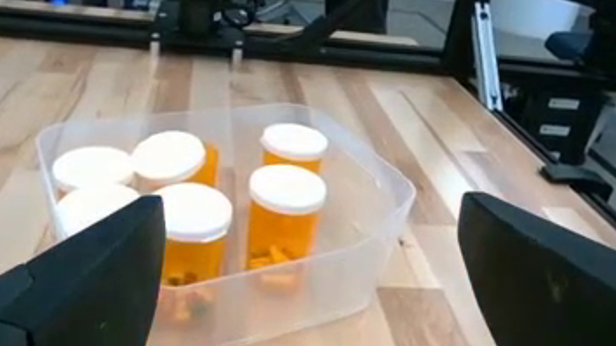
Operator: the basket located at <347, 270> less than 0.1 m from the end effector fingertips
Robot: No
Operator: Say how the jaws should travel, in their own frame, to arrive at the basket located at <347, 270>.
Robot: Right: 0.035 m, down: 0.136 m, forward: 0.180 m
